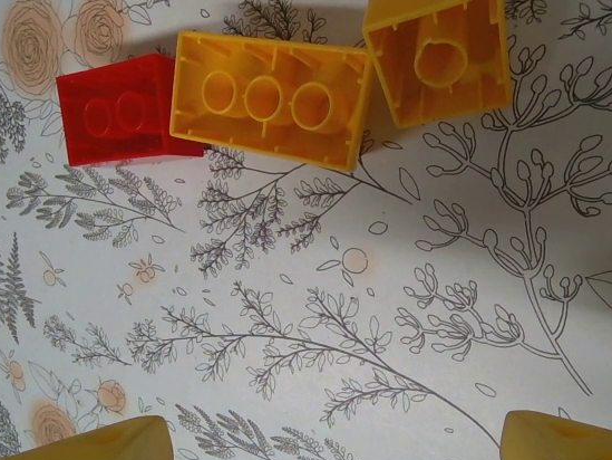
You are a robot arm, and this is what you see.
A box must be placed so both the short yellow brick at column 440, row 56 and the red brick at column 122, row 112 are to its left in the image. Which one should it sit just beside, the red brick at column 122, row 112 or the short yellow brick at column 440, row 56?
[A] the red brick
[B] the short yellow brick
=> [B]
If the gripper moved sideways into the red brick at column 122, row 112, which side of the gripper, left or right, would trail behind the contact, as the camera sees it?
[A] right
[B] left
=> [A]
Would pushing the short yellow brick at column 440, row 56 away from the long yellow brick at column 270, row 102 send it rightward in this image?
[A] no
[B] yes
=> [B]
